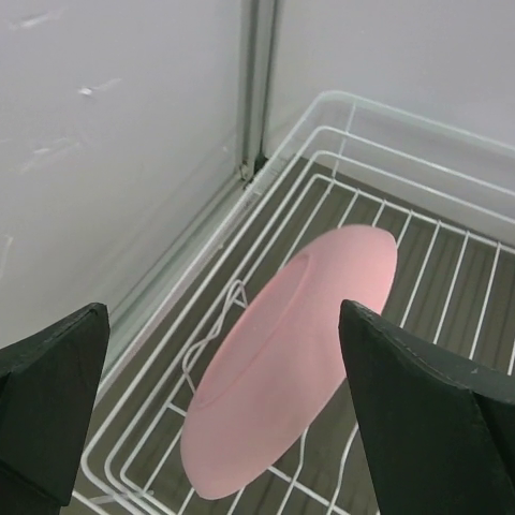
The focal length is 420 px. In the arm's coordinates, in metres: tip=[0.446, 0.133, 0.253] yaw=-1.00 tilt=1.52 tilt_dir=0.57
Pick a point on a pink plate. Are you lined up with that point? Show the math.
Pink plate: at (276, 369)
Where the gripper would land if lowered straight down: (216, 457)
Gap right in the image ≈ 0.026 m
Gap up in the image ≈ 0.002 m
Image right, in the arm's axes = (cos(yaw), sin(yaw)) = (cos(-1.00), sin(-1.00)) = (0.540, -0.841)
Image up, in the arm's axes = (-sin(yaw), cos(yaw)) = (0.841, 0.540)
Move = gap right * image right + gap up * image up = 0.026 * (0.540, -0.841) + 0.002 * (0.841, 0.540) = (0.016, -0.021) m
Target = tip + move = (0.446, 0.133) + (0.016, -0.021) = (0.462, 0.112) m
Distance to move = sqrt(0.016^2 + (-0.021)^2) = 0.026 m
Lined up (within 0.02 m)? 0.026 >= 0.02, so no
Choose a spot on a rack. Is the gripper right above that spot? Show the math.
Rack: at (474, 292)
Where the gripper would land if lowered straight down: (216, 457)
Gap right in the image ≈ 0.252 m
Gap up in the image ≈ 0.147 m
Image right, in the arm's axes = (cos(yaw), sin(yaw)) = (cos(-1.00), sin(-1.00)) = (0.540, -0.841)
Image up, in the arm's axes = (-sin(yaw), cos(yaw)) = (0.841, 0.540)
Move = gap right * image right + gap up * image up = 0.252 * (0.540, -0.841) + 0.147 * (0.841, 0.540) = (0.260, -0.133) m
Target = tip + move = (0.446, 0.133) + (0.260, -0.133) = (0.706, 0.000) m
Distance to move = sqrt(0.260^2 + (-0.133)^2) = 0.292 m
Lined up (within 0.02 m)? 0.292 >= 0.02, so no
